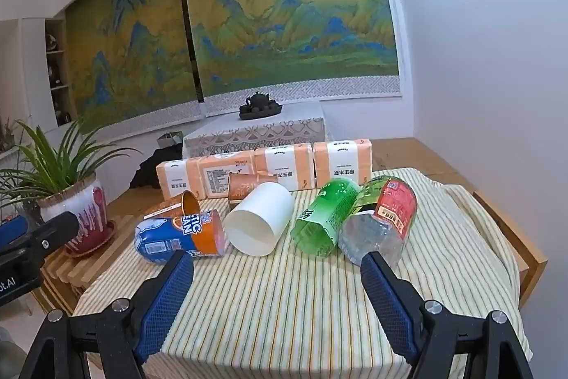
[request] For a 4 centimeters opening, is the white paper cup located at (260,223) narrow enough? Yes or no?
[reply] no
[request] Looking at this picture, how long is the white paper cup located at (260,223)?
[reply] 11 centimeters
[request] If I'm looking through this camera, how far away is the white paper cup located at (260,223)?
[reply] 31 centimeters
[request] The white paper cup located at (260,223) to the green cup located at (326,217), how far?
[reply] 8 centimeters
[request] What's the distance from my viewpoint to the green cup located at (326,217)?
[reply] 31 centimeters
